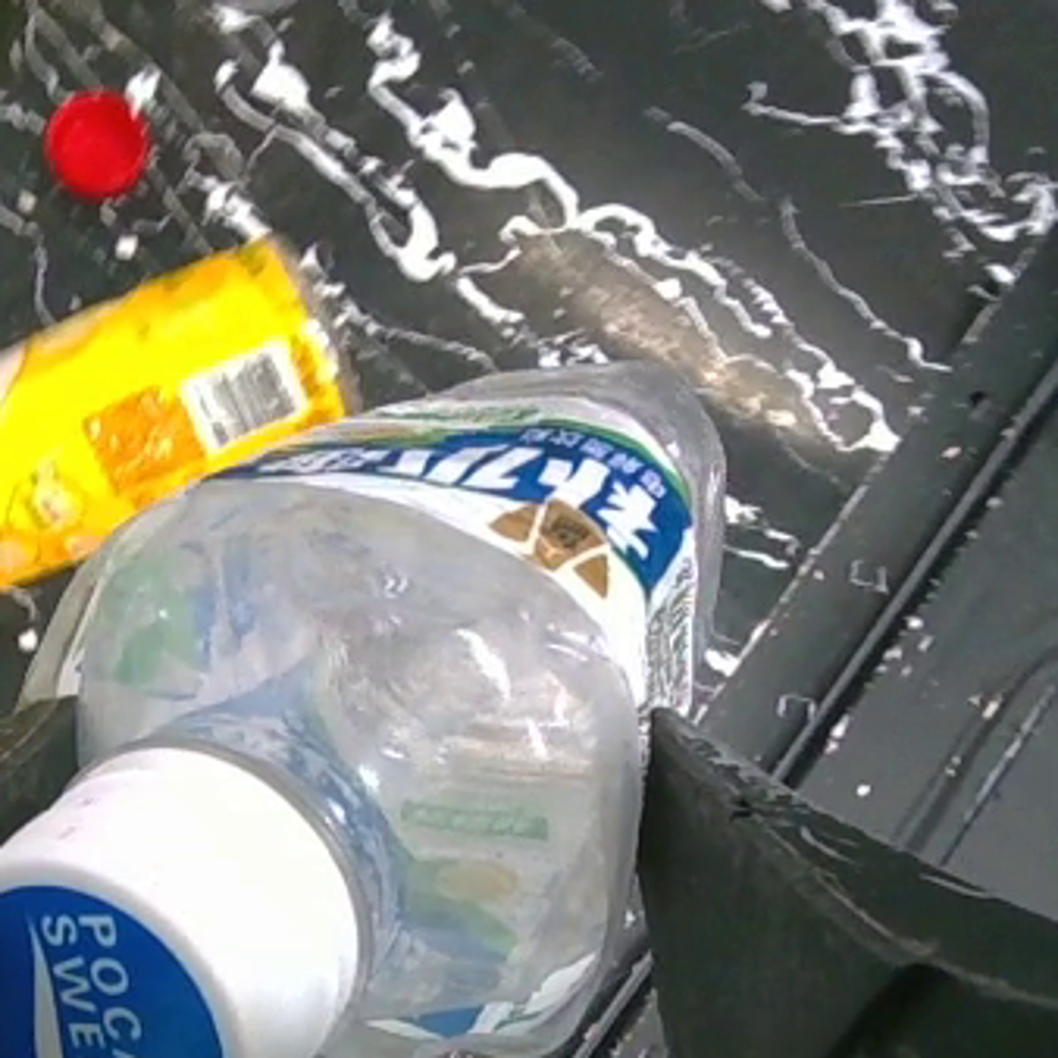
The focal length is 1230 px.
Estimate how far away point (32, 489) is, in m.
0.343
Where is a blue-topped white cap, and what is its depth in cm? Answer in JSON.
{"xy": [151, 953], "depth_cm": 8.8}
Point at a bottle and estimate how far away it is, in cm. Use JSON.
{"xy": [367, 668], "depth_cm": 11.4}
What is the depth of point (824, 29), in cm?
46.4
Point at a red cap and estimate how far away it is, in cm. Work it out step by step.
Pixel: (95, 139)
Endpoints: (61, 107), (136, 183)
Apparent size = √((136 - 61)² + (183 - 107)²) = 107 px
Actual size ≈ 3.5 cm
Depth = focal length × actual size / apparent size = 1230 × 3.5 / 107 = 40.2 cm
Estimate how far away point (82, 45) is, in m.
0.419
